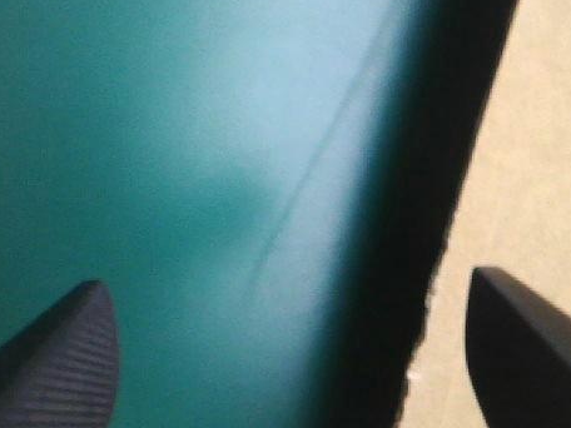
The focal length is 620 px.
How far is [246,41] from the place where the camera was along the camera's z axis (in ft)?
0.648

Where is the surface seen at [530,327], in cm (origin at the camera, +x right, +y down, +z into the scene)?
(3.6, 1.7, 9.4)

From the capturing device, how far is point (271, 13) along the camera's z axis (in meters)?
0.198

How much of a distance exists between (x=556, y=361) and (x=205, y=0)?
151 mm

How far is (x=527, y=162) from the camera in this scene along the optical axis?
0.200 metres

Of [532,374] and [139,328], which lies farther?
[139,328]

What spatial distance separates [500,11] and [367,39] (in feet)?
0.169

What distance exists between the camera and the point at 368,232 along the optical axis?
0.218 metres

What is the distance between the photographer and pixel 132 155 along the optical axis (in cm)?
19.4

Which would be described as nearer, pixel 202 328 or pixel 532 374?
pixel 532 374

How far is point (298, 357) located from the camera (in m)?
0.218

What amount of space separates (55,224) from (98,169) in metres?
0.021

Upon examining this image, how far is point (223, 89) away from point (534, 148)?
10.3 cm

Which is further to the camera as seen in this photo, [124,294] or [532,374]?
[124,294]

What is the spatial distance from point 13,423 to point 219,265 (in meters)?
0.127

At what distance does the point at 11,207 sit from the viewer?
18.7 cm

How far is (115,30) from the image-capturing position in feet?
0.615

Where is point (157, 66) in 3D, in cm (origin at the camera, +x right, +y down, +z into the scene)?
(-4.1, -4.6, 19.2)

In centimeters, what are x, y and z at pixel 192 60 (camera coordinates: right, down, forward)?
(-3.0, -4.9, 19.4)

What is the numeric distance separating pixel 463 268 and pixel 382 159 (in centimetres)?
4.8

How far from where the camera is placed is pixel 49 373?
0.092 meters
